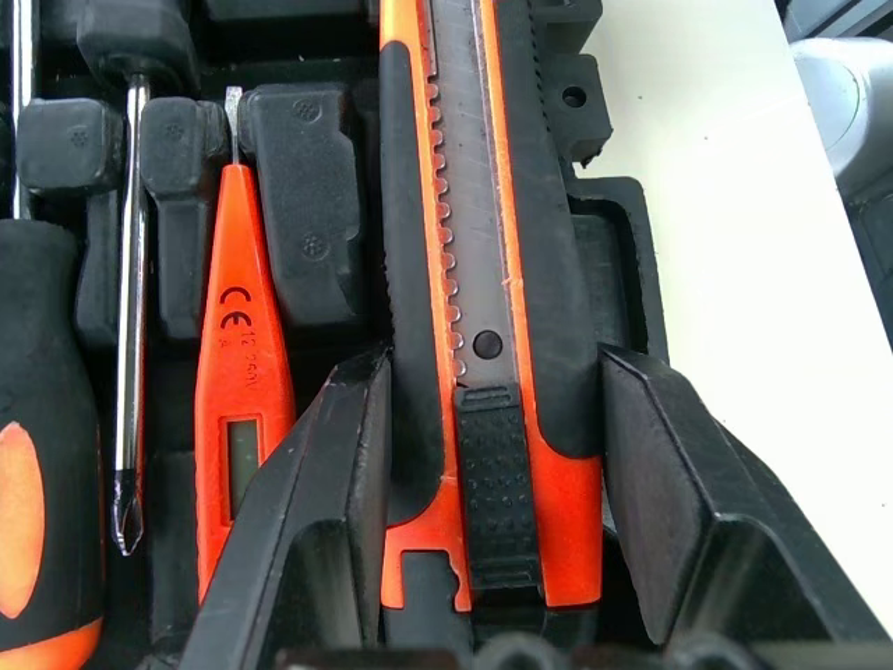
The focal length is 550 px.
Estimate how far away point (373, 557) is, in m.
0.081
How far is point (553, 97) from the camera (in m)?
0.108
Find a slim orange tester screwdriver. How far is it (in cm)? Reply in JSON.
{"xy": [243, 390], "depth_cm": 9.8}
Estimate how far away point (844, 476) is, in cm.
12.4
